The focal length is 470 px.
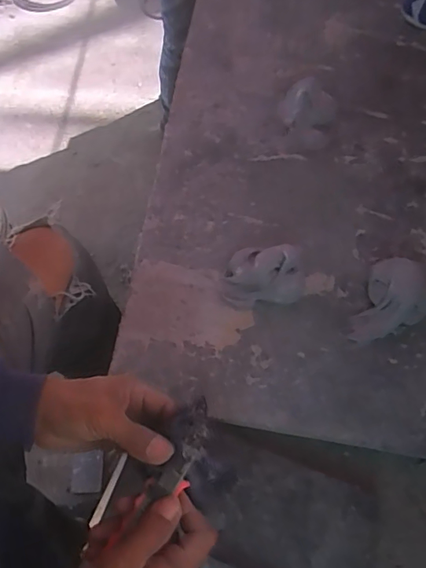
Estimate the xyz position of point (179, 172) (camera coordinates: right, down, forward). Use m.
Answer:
(-0.054, -0.171, 0.724)

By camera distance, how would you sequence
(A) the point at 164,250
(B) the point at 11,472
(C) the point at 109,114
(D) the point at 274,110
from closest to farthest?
(B) the point at 11,472, (A) the point at 164,250, (D) the point at 274,110, (C) the point at 109,114

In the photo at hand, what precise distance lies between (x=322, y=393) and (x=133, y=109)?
5.003 feet

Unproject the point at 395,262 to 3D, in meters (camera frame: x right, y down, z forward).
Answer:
(0.245, -0.028, 0.650)

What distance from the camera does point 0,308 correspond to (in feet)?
1.717

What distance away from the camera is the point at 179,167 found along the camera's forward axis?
727mm

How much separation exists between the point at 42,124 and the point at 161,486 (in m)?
1.708

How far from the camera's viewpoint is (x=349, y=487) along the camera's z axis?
0.576m

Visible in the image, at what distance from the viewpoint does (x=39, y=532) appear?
48.2 cm

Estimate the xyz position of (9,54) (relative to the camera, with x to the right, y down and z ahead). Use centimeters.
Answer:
(-85.5, -95.6, 191.3)

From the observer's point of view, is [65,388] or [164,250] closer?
[65,388]

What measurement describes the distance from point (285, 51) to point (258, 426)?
64.5 centimetres

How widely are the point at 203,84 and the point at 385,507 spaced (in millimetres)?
694

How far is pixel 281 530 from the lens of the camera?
55.1cm

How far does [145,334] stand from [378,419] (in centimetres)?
31.5

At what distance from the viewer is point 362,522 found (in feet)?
1.830

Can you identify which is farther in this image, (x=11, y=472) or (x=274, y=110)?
(x=274, y=110)

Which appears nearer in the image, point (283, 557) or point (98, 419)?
point (98, 419)

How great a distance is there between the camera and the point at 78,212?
1.607 meters

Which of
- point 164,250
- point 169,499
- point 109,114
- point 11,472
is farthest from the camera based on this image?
point 109,114

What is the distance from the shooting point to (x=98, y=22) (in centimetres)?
204.2

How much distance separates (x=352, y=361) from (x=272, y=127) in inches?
15.42

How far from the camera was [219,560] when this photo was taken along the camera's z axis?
0.521 m
